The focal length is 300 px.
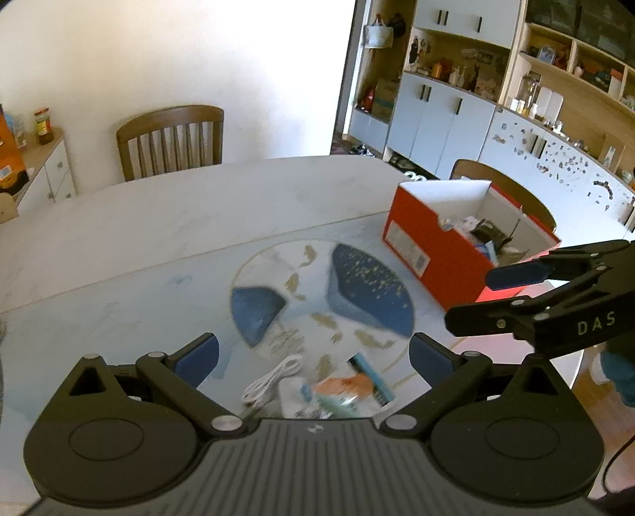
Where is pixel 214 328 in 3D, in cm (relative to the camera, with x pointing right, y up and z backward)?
(-11.7, -7.5, -32.7)

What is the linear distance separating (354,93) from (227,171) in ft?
9.279

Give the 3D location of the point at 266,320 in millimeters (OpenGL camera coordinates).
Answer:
(-58, -67, -347)

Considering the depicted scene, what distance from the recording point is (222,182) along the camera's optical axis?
58.4cm

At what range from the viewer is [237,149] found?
1.264 meters

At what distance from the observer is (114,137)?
922mm

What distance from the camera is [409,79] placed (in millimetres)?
2184

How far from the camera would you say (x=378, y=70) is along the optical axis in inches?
102.09

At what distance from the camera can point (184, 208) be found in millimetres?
498

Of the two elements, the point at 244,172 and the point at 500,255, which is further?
the point at 244,172

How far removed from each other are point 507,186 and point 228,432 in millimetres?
1106

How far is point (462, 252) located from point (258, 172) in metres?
0.466

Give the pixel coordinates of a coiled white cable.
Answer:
[274, 381]

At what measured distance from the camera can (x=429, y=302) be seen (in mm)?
405

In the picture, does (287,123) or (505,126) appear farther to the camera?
(505,126)

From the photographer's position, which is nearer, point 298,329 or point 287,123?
point 298,329

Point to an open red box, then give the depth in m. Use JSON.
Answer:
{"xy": [432, 254], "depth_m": 0.402}

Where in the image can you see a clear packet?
(341, 391)

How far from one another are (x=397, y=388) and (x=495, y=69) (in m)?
2.617

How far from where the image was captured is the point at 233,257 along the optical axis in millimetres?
420
